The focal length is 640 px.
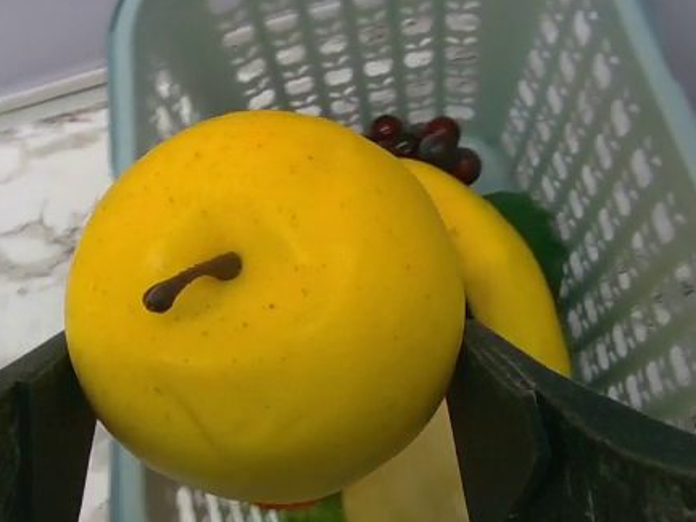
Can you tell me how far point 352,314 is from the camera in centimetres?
10.1

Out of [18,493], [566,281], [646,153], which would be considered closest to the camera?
[18,493]

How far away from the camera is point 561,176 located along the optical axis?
0.308m

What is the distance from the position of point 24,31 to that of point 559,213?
0.386 m

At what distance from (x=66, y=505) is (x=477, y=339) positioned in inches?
3.39

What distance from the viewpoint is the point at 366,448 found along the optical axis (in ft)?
0.354

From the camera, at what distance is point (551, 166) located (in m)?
0.317

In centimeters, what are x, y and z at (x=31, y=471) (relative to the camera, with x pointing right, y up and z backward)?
(-5.2, -3.5, -10.1)

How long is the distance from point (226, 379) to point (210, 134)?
45 millimetres

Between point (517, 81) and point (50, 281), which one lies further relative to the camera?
point (50, 281)

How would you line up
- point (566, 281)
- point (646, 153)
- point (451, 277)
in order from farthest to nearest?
1. point (566, 281)
2. point (646, 153)
3. point (451, 277)

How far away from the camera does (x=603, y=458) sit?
0.249 feet

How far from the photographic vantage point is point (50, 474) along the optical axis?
0.109 meters

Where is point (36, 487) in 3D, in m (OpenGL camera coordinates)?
(-0.052, -0.038, -0.102)

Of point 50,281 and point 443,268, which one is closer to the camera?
point 443,268

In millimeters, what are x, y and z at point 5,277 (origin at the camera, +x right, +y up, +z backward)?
(-230, -11, -410)

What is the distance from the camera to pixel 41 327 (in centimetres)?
39.3

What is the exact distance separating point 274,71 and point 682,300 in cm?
22.0

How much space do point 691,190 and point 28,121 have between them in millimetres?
441

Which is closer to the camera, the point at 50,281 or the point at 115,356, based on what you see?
the point at 115,356

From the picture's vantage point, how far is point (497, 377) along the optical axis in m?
0.112

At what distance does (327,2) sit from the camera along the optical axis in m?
0.302

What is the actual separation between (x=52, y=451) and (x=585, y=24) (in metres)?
0.239
